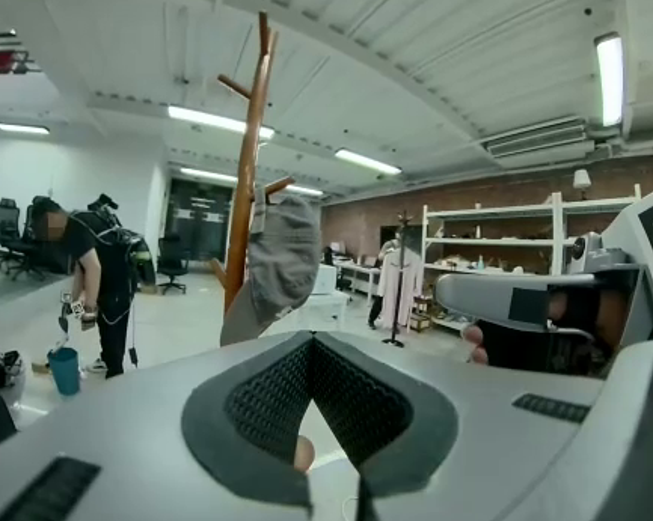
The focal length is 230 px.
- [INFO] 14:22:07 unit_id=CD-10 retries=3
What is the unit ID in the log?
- The unit ID is CD-10.
- What distance is point (186,179) from the camera at?
- Roughly 4.31 m
- Kindly provide the distance between the pole @ (246,184) and point (186,179).
- Roughly 5.21 m
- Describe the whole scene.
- A wide room with a white ceiling and bright strip lights holds a wooden stand with a grey cap hanging on it. On the left, a person in dark clothes wearing gear on their back leans over near a bucket, with office chairs behind them. White shelves stand against a brown wall on the right, and grey gripper parts fill the foreground.
- distance from camera to point (147,122)?
- Roughly 2.45 m
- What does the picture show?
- A gripper's view of a grey cap hanging on a wooden coat stand in a large white room, with a person bending over on the left.
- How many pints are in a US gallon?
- There are 8 US pints in a US gallon.
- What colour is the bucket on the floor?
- The bucket is blue.
